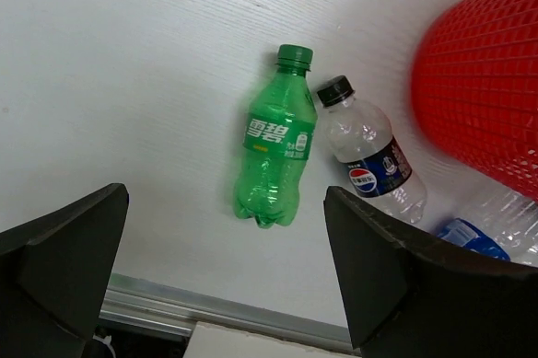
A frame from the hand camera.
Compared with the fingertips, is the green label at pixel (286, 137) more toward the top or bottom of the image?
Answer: top
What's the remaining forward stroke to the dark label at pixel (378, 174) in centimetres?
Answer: 10.9 centimetres
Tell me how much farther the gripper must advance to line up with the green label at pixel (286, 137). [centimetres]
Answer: 11.6 centimetres
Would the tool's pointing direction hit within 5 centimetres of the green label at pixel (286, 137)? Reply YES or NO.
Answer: NO
